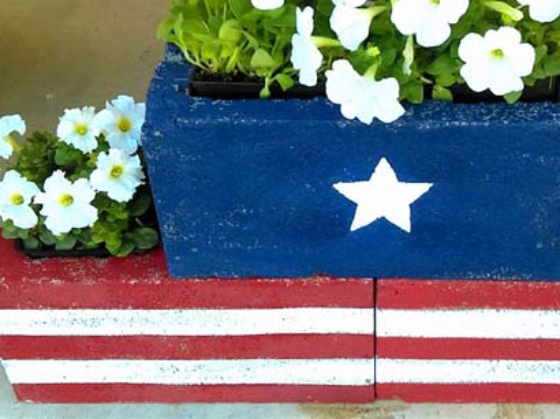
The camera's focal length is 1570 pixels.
Input: Checking: how far is the black nursery pot located at (x=317, y=90) from my camera right now, in centimeters? Return JSON.
Output: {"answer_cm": 139}
Input: what is distance between the red and white striped cinder block located at (x=172, y=330) and the black nursery pot located at (x=317, y=90)
[centimeters] Return JSON.
Output: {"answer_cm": 28}
Input: Using depth, how far is the blue painted cinder block located at (x=308, y=150) from point (x=234, y=164), in centimeters? Return JSON.
Output: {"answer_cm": 7}
Input: Depth to the blue painted cinder block located at (x=308, y=150), please. [centimeters] Return JSON.
Output: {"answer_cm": 137}
Input: Depth of the red and white striped cinder block located at (x=172, y=330) from the viewer, in centimeters? Return JSON.
Output: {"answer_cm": 148}
Input: Measure point (x=141, y=257) to point (x=328, y=326), straight line. [centimeters] Return JSON.
Output: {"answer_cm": 19}
